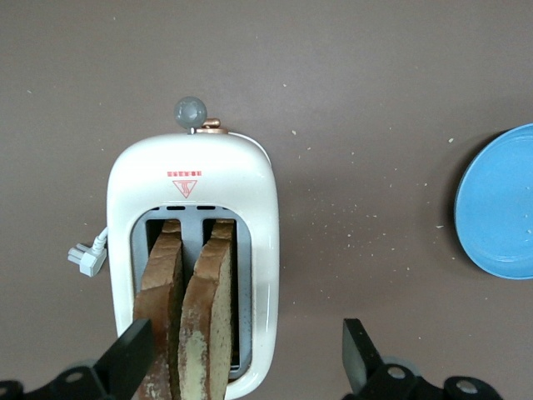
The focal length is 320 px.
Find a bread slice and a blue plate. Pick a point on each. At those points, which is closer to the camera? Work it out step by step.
Bread slice: at (204, 347), depth ≈ 17.6 cm
Blue plate: at (495, 195), depth ≈ 40.8 cm
Depths: 17.6 < 40.8
Closer: bread slice
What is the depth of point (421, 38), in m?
0.374
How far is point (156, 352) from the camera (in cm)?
17.6
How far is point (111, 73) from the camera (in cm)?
36.2
